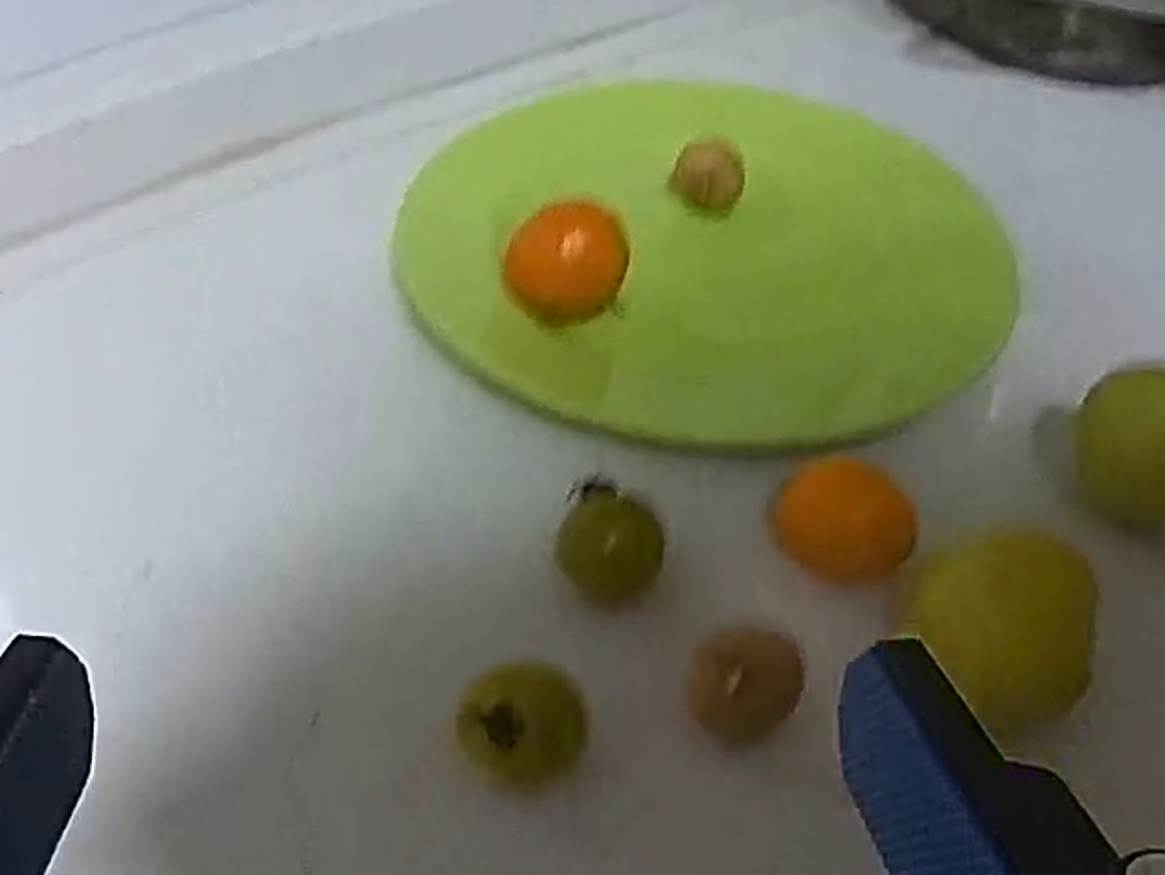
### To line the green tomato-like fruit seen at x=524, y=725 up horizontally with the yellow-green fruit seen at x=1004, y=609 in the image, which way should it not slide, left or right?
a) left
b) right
a

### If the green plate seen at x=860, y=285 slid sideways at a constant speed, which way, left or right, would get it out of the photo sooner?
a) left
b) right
b

